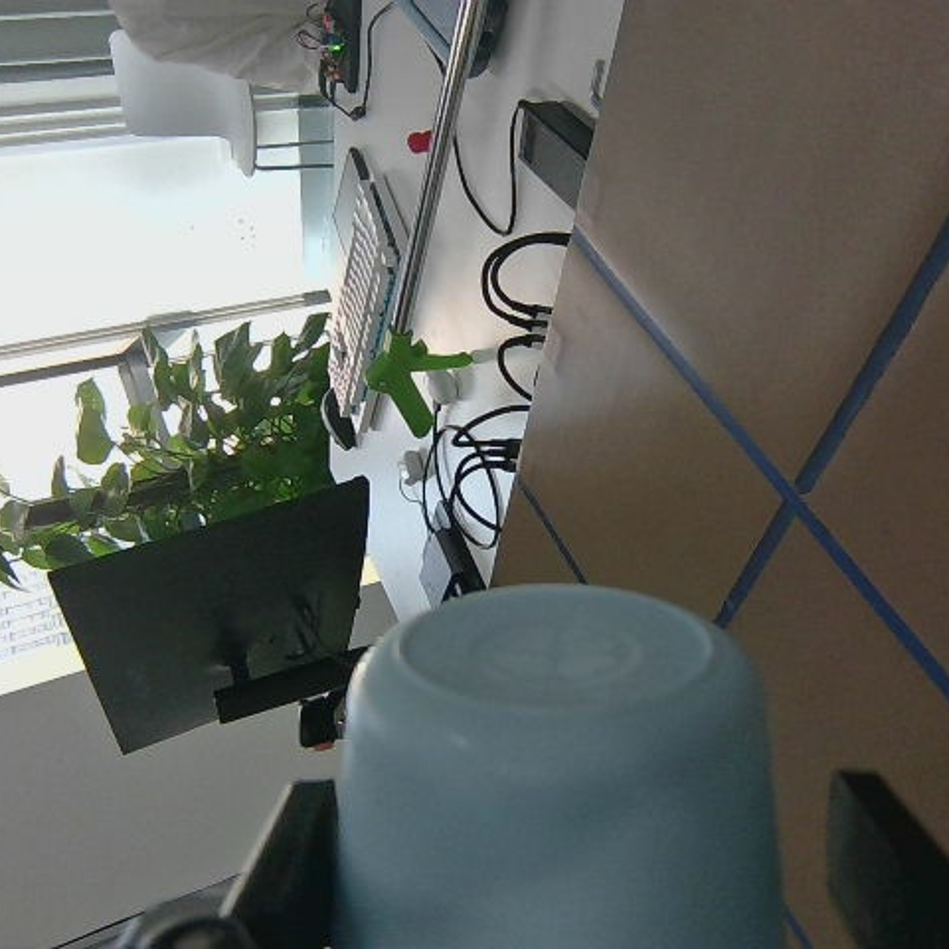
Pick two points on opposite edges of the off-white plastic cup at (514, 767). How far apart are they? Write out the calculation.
Actual size ≈ 5.4 cm
Edges: (343, 767), (768, 767)
Size in pixels = 768 − 343 = 425 px
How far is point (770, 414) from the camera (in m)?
0.469
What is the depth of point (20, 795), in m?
2.205
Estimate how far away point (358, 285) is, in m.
1.197
